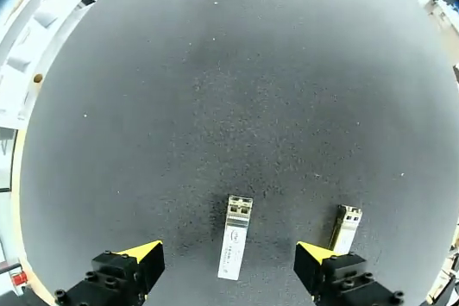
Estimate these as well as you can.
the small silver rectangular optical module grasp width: 0.5 in
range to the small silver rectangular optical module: 4.2 in
